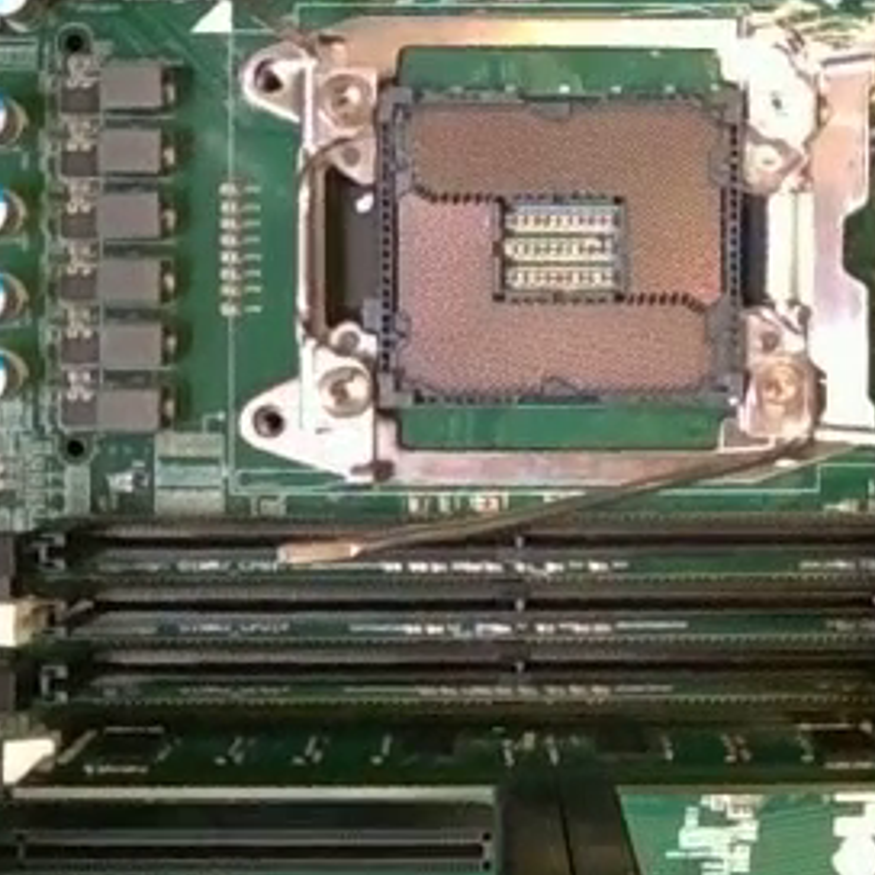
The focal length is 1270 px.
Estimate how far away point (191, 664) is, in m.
0.205
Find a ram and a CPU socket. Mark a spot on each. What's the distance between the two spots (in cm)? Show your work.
Ram: at (275, 751), depth ≈ 19.2 cm
CPU socket: at (545, 246), depth ≈ 20.7 cm
Gap across the image ≈ 8.8 cm
Depth gap = 20.7 - 19.2 = 1.5 cm
Distance = √(gap across the image² + depth gap²) = √(8.8² + 1.5²) = 8.9 cm
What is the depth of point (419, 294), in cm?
20.6
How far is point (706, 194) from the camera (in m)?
0.206
